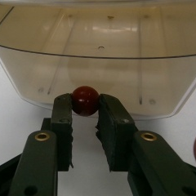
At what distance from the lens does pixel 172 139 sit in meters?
0.15

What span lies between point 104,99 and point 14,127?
0.10 metres

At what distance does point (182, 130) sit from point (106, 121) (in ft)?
0.31

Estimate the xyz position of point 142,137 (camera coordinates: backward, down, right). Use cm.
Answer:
(-7.2, 1.5, 1.7)

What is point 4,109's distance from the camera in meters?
0.17

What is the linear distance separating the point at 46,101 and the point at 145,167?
0.385 ft

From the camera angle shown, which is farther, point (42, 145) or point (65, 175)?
point (65, 175)

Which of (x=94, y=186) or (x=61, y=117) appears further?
(x=94, y=186)

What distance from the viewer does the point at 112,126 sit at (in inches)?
3.04

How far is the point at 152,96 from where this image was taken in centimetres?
15.1

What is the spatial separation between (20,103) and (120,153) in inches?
5.09

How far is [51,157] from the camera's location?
56 millimetres

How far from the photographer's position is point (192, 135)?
154 millimetres

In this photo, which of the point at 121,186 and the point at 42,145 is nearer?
the point at 42,145

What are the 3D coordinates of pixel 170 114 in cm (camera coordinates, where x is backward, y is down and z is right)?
(-15.9, 1.4, 5.9)

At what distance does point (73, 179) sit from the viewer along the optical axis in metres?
0.13

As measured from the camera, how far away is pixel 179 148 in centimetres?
14.7
